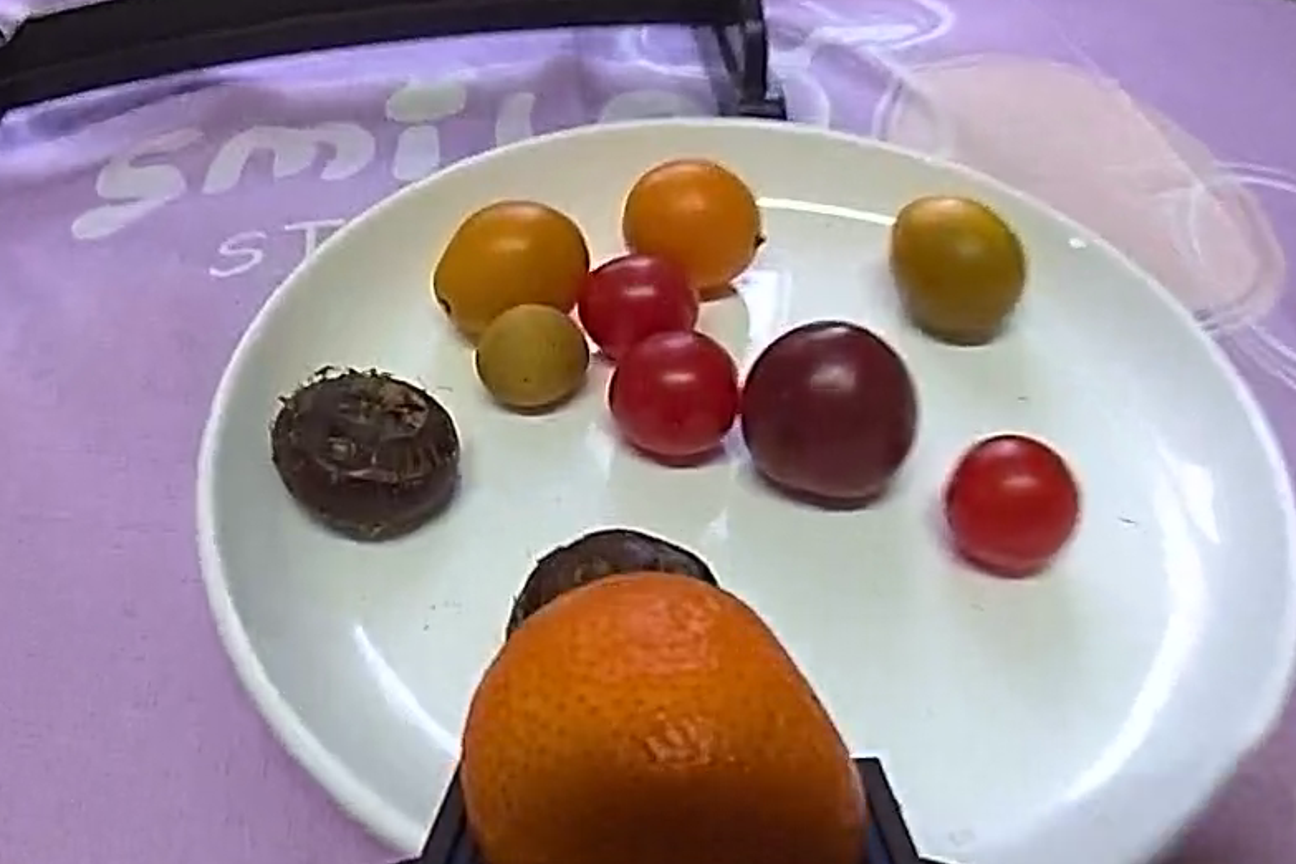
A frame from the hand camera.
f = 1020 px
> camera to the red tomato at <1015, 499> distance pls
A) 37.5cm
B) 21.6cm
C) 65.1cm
B
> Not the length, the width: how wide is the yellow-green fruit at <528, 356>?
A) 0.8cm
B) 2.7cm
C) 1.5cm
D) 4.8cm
B
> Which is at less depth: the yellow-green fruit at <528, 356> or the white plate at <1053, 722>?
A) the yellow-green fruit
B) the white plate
B
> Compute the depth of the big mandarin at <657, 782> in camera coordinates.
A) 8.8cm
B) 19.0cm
A
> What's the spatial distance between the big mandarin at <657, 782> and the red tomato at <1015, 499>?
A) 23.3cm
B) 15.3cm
B
